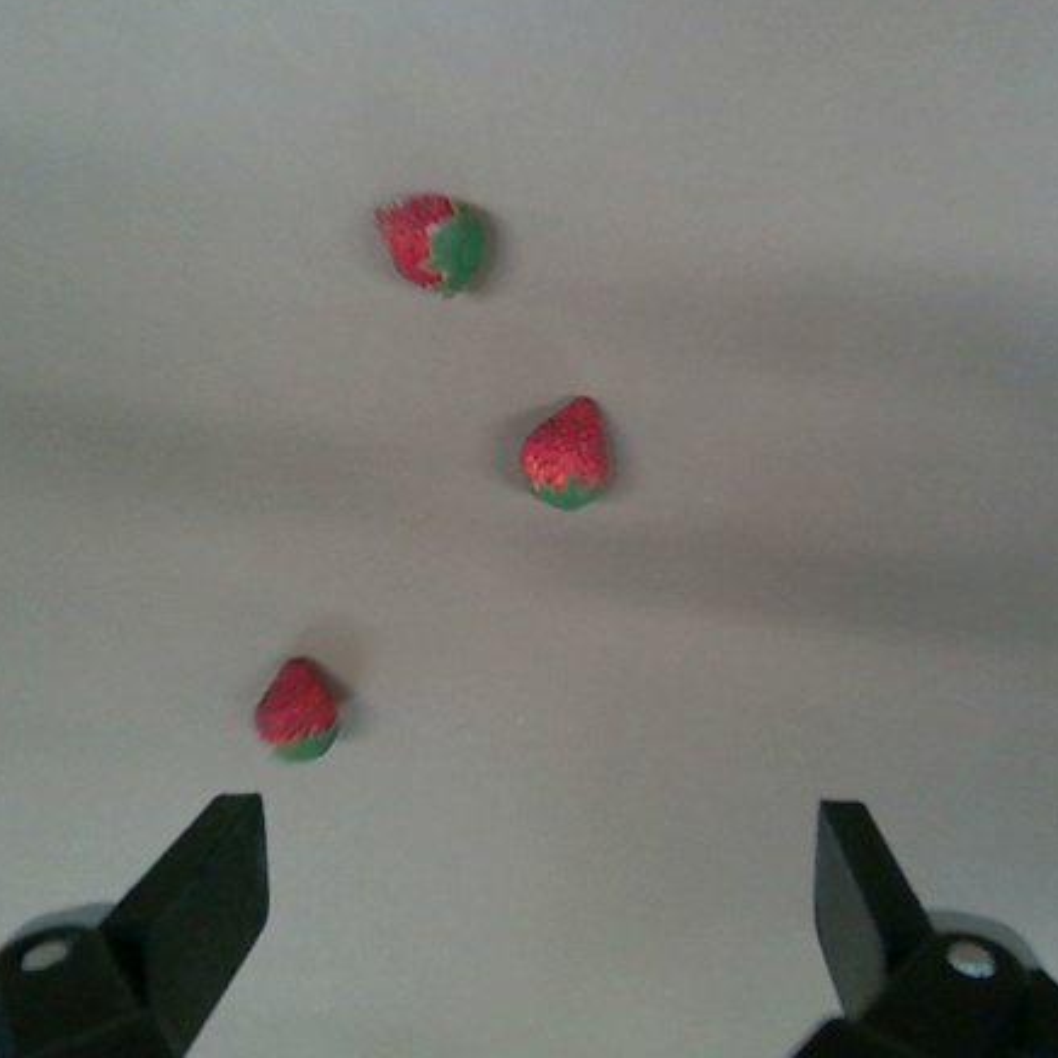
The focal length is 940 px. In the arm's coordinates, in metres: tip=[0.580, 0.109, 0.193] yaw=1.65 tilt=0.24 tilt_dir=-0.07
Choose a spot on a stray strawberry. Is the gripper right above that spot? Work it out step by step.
Stray strawberry: pixel (297, 712)
Where the gripper would land: (594, 478)
Offset right in the picture ≈ -0.119 m
Offset up in the picture ≈ -0.101 m
Picture right, in the arm's axes = (cos(yaw), sin(yaw)) = (cos(1.65), sin(1.65)) = (-0.079, 0.997)
Picture up, in the arm's axes = (-sin(yaw), cos(yaw)) = (-0.997, -0.079)
Move = offset right * picture right + offset up * picture up = -0.119 * (-0.079, 0.997) + (-0.101) * (-0.997, -0.079) = (0.110, -0.111) m
Goal = tip + move = (0.580, 0.109) + (0.110, -0.111) = (0.690, -0.002) m
Length of the move = sqrt(0.110^2 + (-0.111)^2) = 0.156 m
Lined up (within 0.02 m)? 0.156 >= 0.02, so no
